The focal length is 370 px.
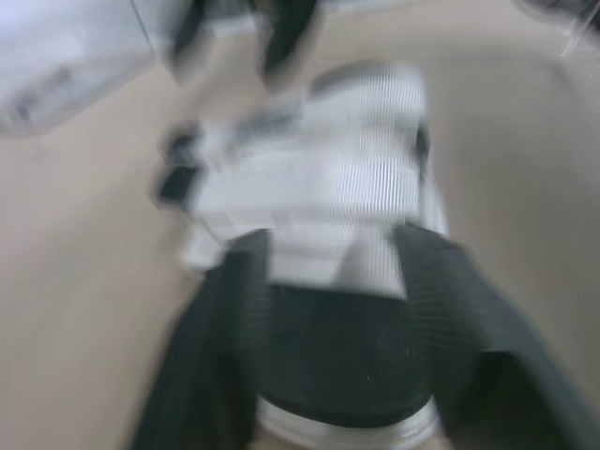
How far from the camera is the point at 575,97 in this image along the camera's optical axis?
10.73 inches

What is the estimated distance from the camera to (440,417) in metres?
0.071

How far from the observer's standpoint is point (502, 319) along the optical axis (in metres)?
0.062

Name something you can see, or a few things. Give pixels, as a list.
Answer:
- black sole [337,367]

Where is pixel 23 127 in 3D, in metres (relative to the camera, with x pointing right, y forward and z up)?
(-0.338, 0.443, 0.112)

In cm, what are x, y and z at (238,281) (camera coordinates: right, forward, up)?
(-1.3, 7.3, -1.2)

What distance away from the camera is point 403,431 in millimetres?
105

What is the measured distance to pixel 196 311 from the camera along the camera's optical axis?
0.067m

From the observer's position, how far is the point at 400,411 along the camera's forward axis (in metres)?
0.105

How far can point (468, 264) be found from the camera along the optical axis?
0.072 meters

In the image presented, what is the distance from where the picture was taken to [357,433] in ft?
0.352
